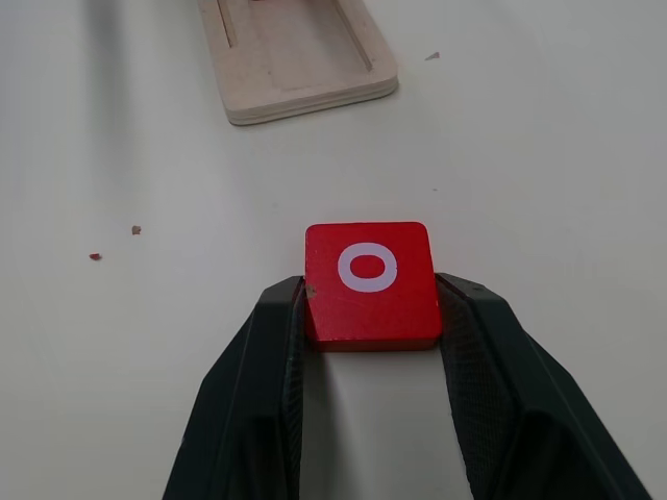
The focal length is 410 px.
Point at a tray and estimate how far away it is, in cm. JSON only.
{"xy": [297, 58], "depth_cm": 15.0}
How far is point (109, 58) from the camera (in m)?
0.15
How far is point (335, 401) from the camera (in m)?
0.10
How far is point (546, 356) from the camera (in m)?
0.07
